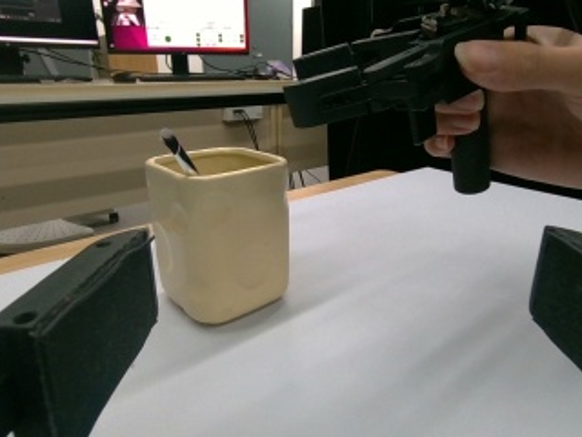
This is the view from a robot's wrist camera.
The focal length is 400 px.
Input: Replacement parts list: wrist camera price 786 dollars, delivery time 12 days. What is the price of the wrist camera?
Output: 786 dollars
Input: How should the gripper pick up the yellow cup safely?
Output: Close the jaws gently on opposite sides of its body and keep it level so the thin stick inside doesn't fall out.
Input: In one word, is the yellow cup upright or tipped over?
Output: Upright
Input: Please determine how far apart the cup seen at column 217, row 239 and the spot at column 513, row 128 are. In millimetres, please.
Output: Roughly 215 mm.
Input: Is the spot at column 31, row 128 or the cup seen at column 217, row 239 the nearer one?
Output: The cup seen at column 217, row 239.
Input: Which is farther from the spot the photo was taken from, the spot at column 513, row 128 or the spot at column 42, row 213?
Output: The spot at column 42, row 213.
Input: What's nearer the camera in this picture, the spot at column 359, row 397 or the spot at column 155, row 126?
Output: The spot at column 359, row 397.
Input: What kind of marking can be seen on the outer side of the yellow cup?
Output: It has faint rounded shapes on its smooth, glossy surface.
